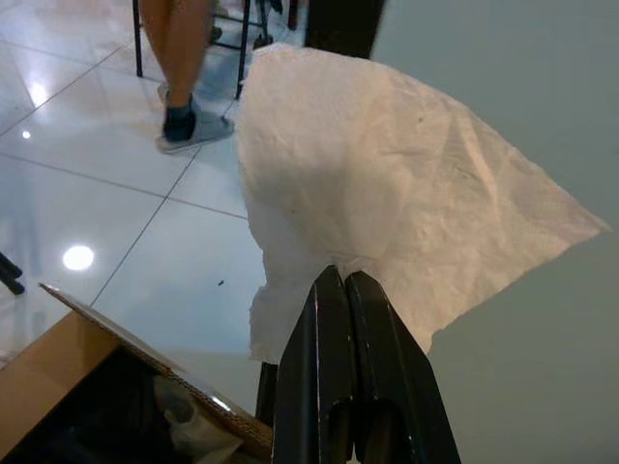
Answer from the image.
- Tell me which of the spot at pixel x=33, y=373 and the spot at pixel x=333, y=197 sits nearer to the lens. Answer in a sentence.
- The spot at pixel x=33, y=373 and the spot at pixel x=333, y=197 differ in depth, and the closer of them is the spot at pixel x=333, y=197.
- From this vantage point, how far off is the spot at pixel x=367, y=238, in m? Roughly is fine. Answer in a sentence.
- The range from the camera to the spot at pixel x=367, y=238 is 0.11 m.
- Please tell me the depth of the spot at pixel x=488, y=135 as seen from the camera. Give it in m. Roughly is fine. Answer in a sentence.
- The z-distance from the camera to the spot at pixel x=488, y=135 is 0.10 m.
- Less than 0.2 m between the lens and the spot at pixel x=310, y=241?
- Yes.
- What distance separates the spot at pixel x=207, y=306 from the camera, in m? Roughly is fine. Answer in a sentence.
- Seen from the camera, the spot at pixel x=207, y=306 lies at a depth of 0.87 m.
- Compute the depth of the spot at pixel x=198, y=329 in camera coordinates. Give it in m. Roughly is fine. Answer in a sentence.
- The z-distance from the camera to the spot at pixel x=198, y=329 is 0.83 m.
